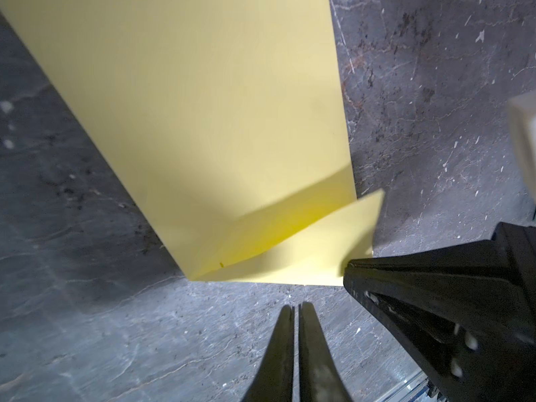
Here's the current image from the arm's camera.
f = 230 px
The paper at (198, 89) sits 94 millimeters from the gripper's fingertips.
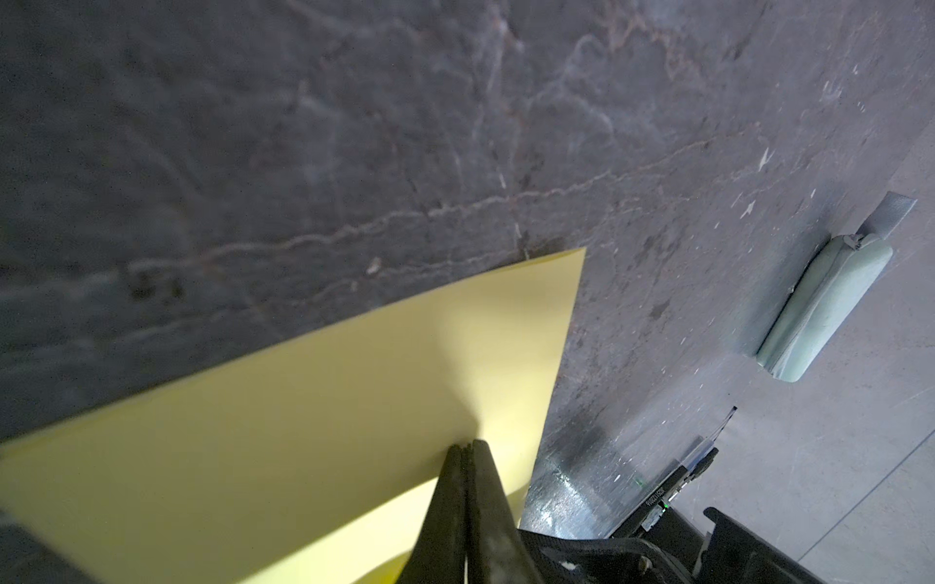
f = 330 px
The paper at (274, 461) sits 52 millimeters from the gripper's fingertips.
